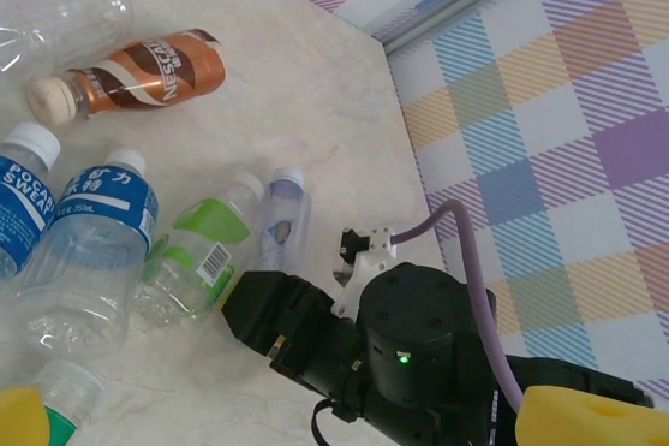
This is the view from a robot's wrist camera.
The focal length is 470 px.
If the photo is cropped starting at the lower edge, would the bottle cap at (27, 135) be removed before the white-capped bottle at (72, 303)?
No
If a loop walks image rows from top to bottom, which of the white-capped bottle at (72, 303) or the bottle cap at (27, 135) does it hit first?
The bottle cap
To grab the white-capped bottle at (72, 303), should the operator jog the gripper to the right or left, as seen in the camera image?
Left
